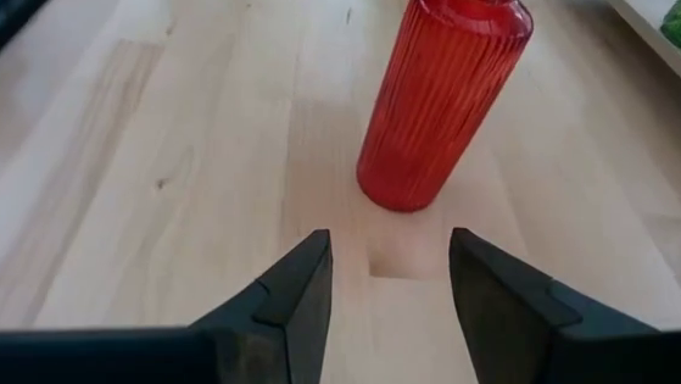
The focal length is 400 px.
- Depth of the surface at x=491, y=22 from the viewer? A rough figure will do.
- ~15cm.
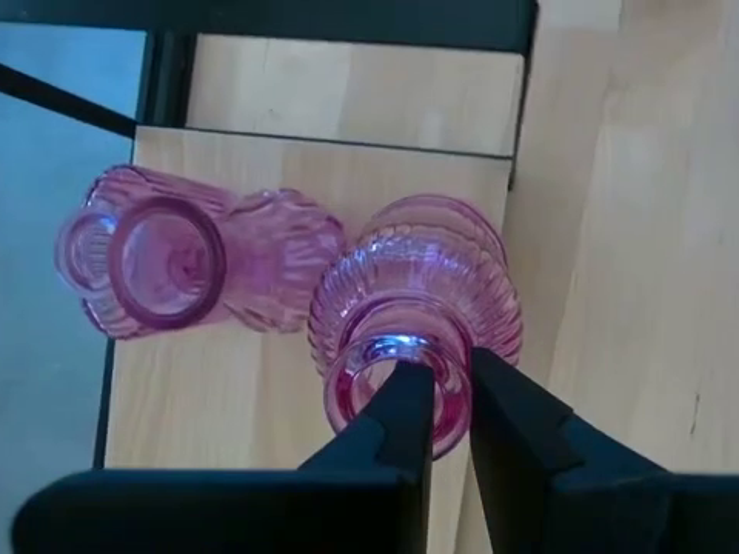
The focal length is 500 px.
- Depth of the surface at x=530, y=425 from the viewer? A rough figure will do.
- ~7cm.
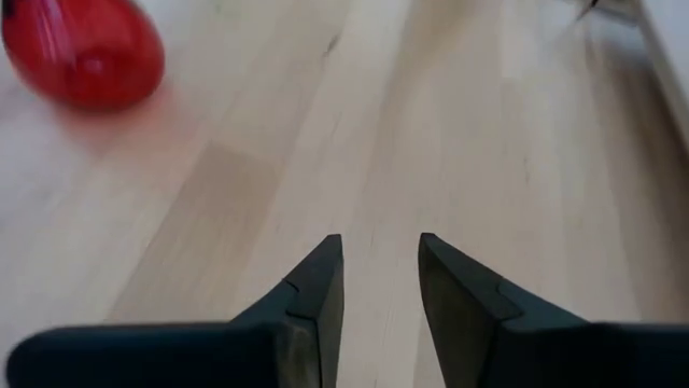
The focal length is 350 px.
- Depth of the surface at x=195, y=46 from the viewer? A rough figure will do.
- ~24cm.
